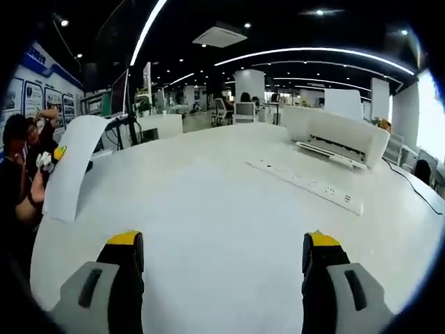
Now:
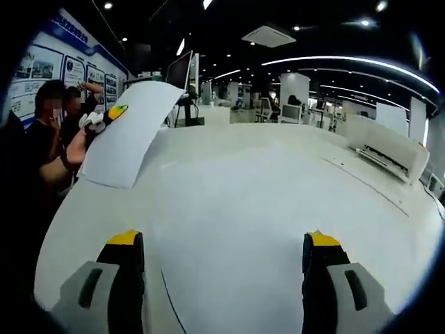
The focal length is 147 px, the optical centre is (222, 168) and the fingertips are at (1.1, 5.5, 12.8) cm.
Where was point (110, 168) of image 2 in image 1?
[60, 204]
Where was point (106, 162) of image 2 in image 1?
[57, 199]
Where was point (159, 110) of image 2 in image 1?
[88, 148]
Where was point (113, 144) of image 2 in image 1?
[60, 183]
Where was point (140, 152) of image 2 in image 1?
[75, 189]
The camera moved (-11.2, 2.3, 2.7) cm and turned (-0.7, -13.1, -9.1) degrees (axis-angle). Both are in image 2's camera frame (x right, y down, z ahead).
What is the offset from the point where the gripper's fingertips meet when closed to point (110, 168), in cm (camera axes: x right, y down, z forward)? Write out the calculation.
Match in image 1: (60, 204)
Lens distortion: too large to triangulate
Estimated depth ≈ 20.4 cm
Right of the camera ≈ -20.0 cm
Down from the camera ≈ -0.1 cm
From the fingertips = (right, down, depth) − fingertips = (-20.0, -0.1, 20.4) − (1.1, 5.5, 12.8) = (-21.1, -5.6, 7.6) cm
Is that point where the fingertips would close? no
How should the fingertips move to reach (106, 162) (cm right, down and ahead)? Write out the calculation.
Match in image 1: (57, 199)
Lens distortion: too large to triangulate
Estimated depth ≈ 21.0 cm
Right of the camera ≈ -21.8 cm
Down from the camera ≈ -1.2 cm
From the fingertips = (right, down, depth) − fingertips = (-21.8, -1.2, 21.0) − (1.1, 5.5, 12.8) = (-22.9, -6.7, 8.2) cm
Is that point where the fingertips would close? no
